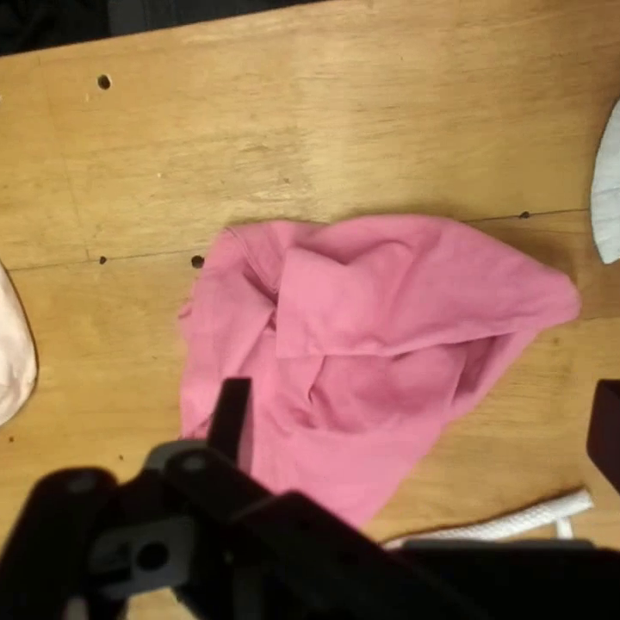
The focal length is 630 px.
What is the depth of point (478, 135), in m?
0.391
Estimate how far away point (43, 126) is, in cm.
42.6
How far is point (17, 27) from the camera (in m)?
1.252
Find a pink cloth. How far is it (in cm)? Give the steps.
Location: (376, 313)
Opposite edges: (201, 272), (470, 408)
Size in pixels = √((470 − 201)² + (408 − 272)²) = 301 px
Real size ≈ 20.3 cm
Distance = focal length × real size ÷ size in pixels = 630 × 20.3 ÷ 301 = 42.5 cm
